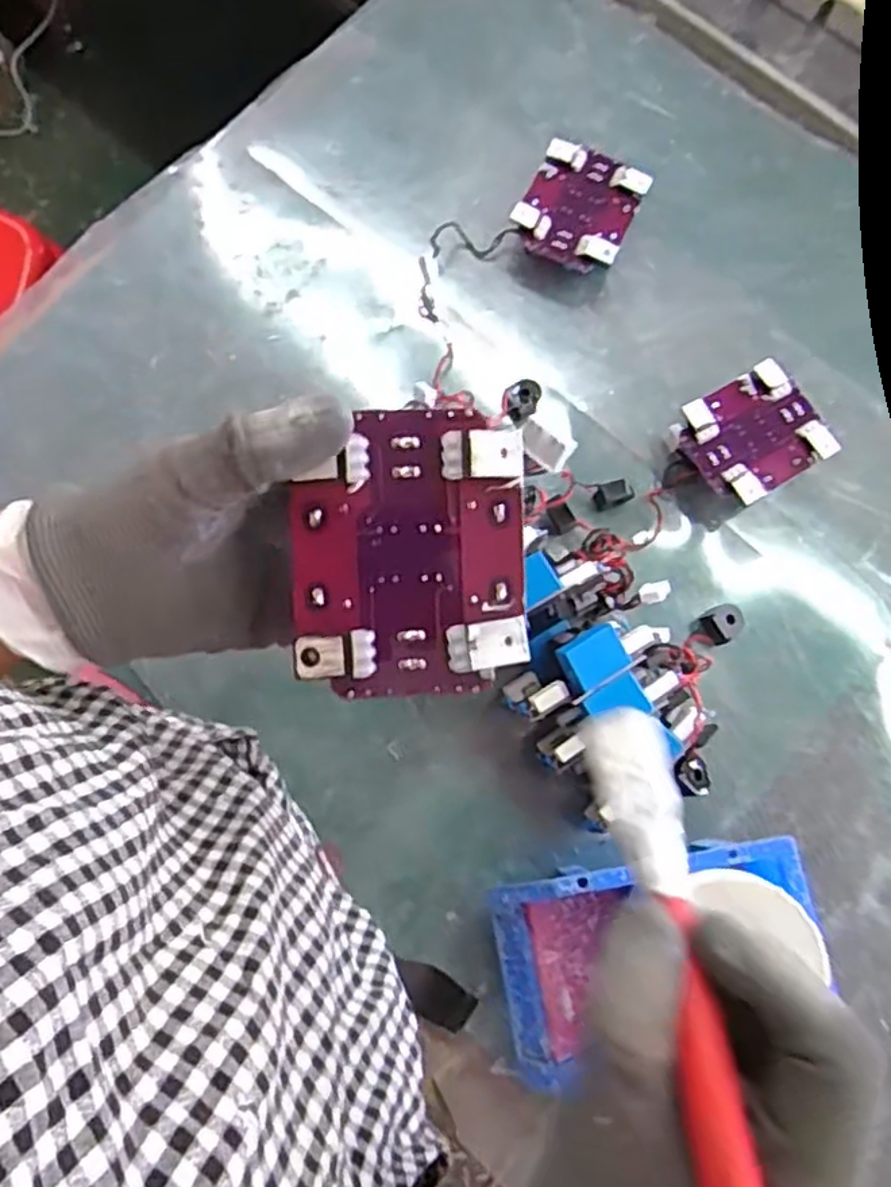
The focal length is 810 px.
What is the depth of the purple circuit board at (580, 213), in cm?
62.5
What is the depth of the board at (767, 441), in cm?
57.6
